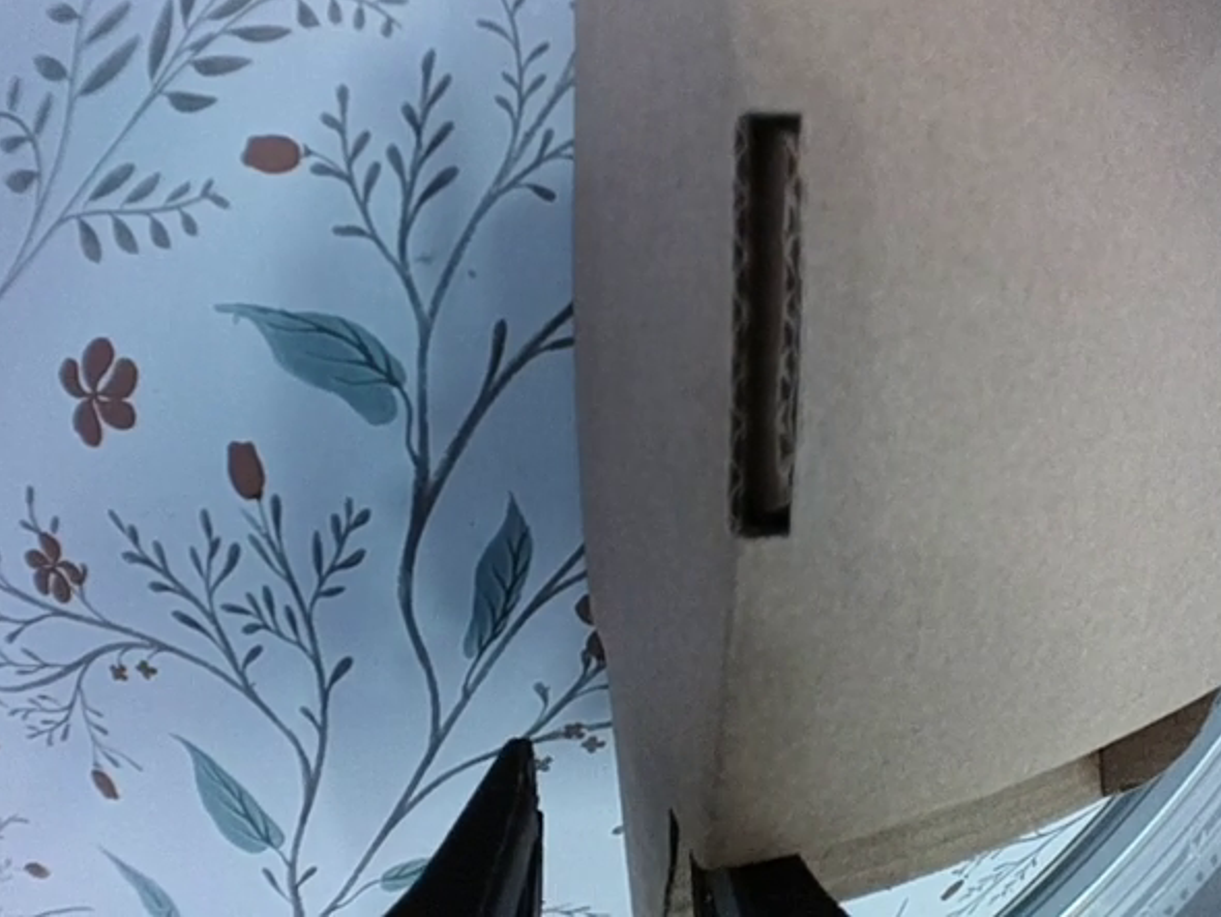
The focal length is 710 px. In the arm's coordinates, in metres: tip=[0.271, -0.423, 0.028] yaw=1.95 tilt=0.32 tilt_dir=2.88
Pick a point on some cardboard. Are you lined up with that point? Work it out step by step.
Cardboard: at (890, 622)
Spot straight below the gripper: (617, 773)
Error right in the image: about 0.017 m
Error up in the image: about 0.041 m
Image right, in the arm's axes = (cos(yaw), sin(yaw)) = (cos(1.95), sin(1.95)) = (-0.370, 0.929)
Image up, in the arm's axes = (-sin(yaw), cos(yaw)) = (-0.929, -0.370)
Move = error right * image right + error up * image up = 0.017 * (-0.370, 0.929) + 0.041 * (-0.929, -0.370) = (-0.044, 0.001) m
New position = tip + move = (0.271, -0.423) + (-0.044, 0.001) = (0.227, -0.422) m
Distance to move = sqrt((-0.044)^2 + 0.001^2) = 0.044 m
Lined up (within 0.02 m)? 0.044 >= 0.02, so no
